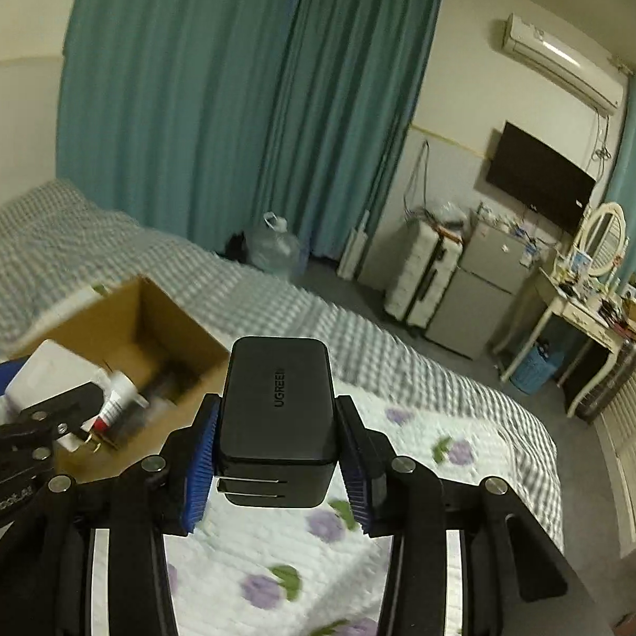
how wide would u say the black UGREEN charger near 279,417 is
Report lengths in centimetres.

3.6 cm.

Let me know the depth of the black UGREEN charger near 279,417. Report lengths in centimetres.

9.3 cm.

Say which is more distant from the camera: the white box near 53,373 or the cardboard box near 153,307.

The cardboard box.

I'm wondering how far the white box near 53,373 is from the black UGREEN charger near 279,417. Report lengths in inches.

4.9 in.

